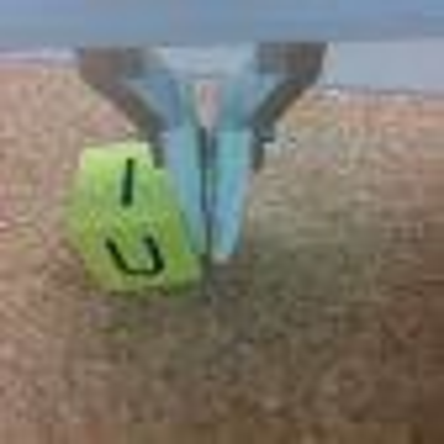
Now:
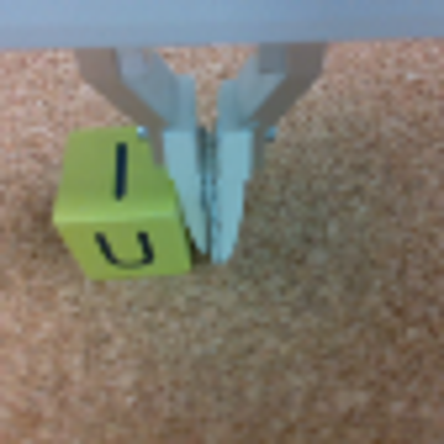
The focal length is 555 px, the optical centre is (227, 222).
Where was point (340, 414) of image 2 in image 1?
out of view
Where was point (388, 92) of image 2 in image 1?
[3, 165]
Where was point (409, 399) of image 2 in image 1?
out of view
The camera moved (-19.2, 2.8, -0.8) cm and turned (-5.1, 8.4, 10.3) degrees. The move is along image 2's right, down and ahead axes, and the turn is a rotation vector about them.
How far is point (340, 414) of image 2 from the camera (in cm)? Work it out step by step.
In image 1: out of view, so can't triangulate
Depth ≈ 15.6 cm
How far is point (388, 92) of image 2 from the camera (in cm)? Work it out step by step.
In image 1: (3, 165)
Lens distortion: small
With the camera's turn undone = (3, 165) rotated by (5.1, -8.4, -10.3) degrees = (-113, 161)
Disparity in x = -113 - 388 = -501 px
Pixels from centre = -113 - 227 = -340 px
Depth = (focal length * move right - pixels from centre * move ahead) / disparity = (555 * (-19.2) - (-340) * (-0.8)) / (-501) = (-10656 - 272) / (-501) = -10928 / (-501) = 21.8 cm
